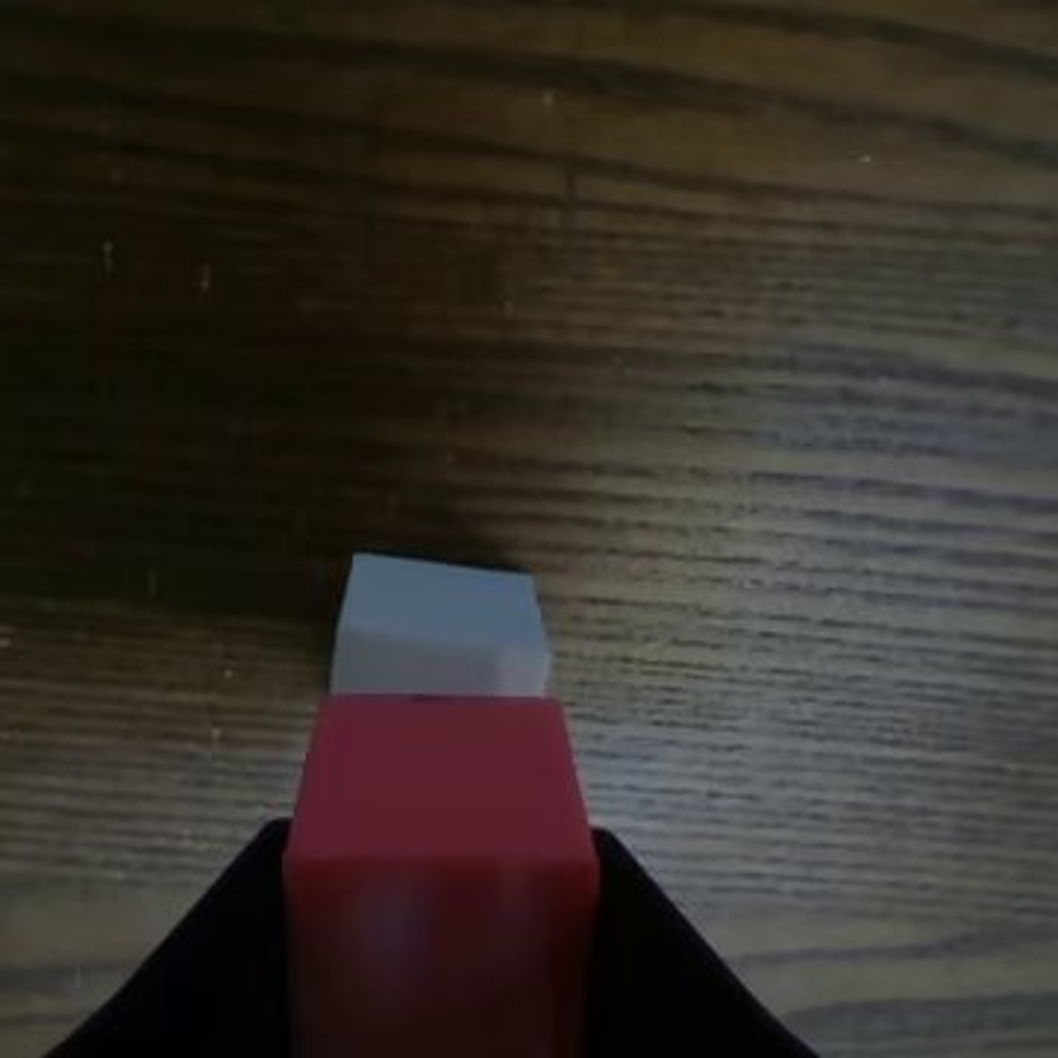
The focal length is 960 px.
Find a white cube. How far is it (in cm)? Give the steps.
Pixel: (445, 630)
Endpoints: (340, 624), (546, 627)
Span in the image = sqrt((546 - 340)^2 + (627 - 624)^2) = 206 px
True span ≈ 2.7 cm
Distance from the camera = focal length * true span / span in the image = 960 * 2.7 / 206 = 12.6 cm
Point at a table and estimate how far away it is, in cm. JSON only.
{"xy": [977, 442], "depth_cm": 13.3}
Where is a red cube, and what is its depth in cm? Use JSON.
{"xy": [433, 792], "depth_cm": 8.8}
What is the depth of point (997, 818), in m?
0.150
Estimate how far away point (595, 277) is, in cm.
12.6
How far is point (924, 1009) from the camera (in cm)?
16.1
